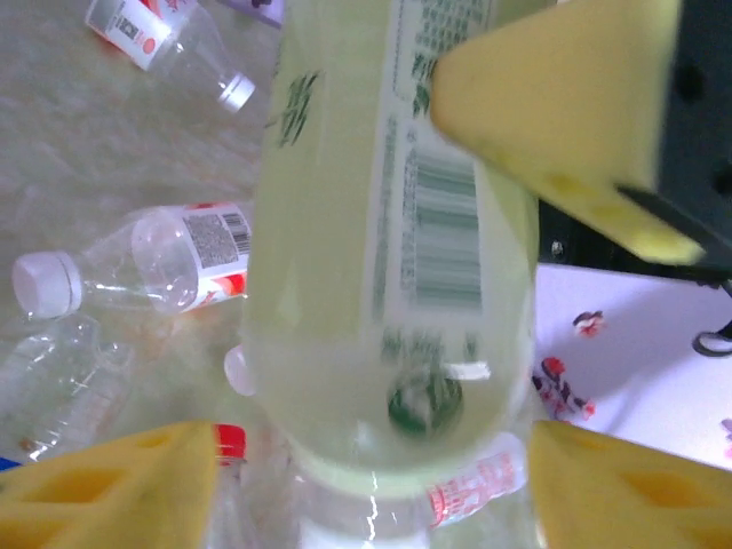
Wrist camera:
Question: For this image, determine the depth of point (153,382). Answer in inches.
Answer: 10.5 inches.

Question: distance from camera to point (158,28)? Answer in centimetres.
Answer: 32.5 centimetres.

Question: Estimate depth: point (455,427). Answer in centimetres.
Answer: 8.1 centimetres.

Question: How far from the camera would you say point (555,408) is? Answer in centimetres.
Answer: 69.3 centimetres.

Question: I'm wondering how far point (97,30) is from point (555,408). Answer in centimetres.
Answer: 72.6 centimetres.

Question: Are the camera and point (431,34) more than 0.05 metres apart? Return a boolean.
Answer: True

